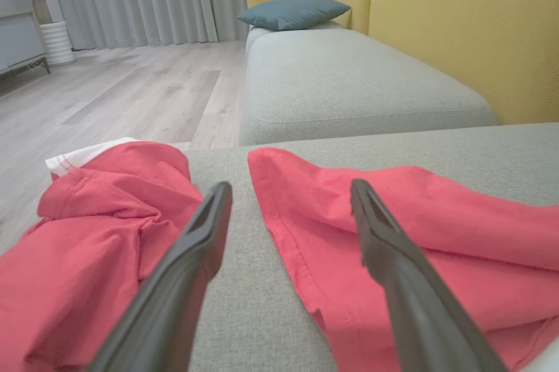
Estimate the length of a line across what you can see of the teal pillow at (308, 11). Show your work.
Real size ≈ 67.5 cm
Opposite edges: (237, 17), (351, 8)
Size in pixels = √((351 − 237)² + (17 − 8)²) = 114 px
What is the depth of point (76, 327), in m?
0.176
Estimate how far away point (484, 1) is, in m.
0.714
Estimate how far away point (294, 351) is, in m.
0.188
